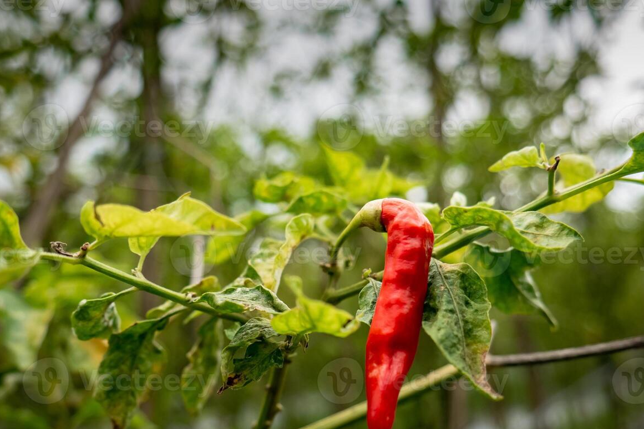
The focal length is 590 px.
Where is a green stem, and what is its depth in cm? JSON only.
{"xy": [483, 229], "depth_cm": 13.1}
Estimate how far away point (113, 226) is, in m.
0.12
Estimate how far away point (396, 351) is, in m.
0.12
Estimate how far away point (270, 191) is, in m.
0.18
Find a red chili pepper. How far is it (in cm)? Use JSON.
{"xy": [395, 305], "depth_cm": 12.0}
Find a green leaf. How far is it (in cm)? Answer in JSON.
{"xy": [516, 227], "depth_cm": 12.2}
